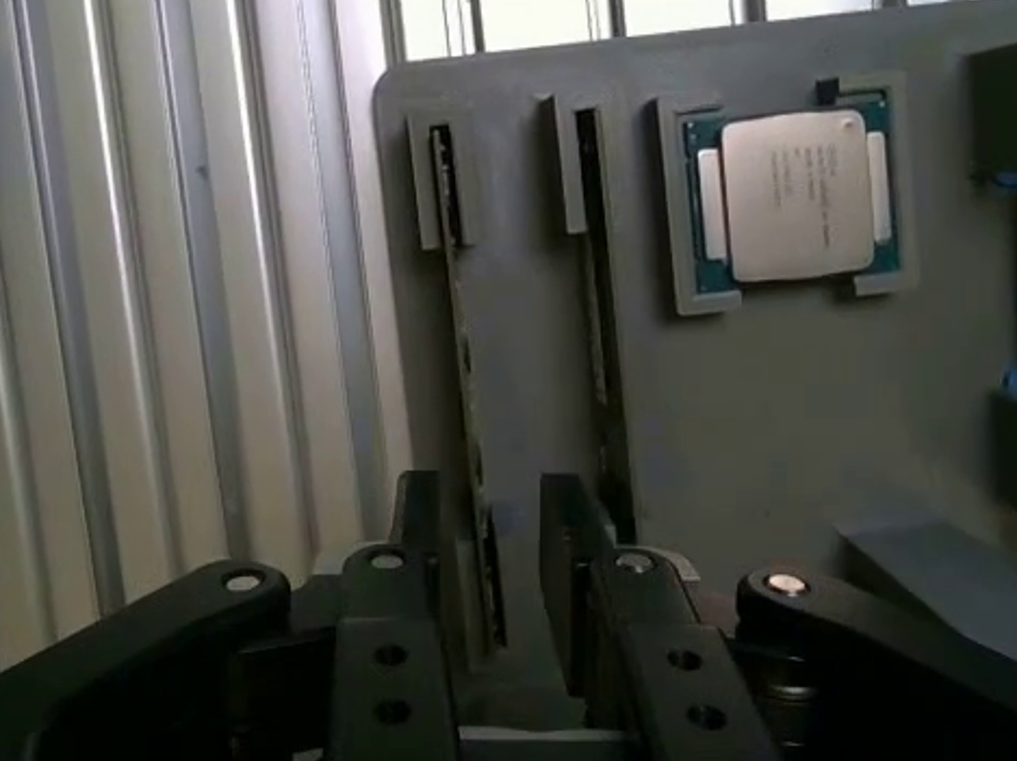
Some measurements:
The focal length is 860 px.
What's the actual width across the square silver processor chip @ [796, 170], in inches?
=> around 1.5 inches
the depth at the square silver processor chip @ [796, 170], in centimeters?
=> around 21.8 centimeters
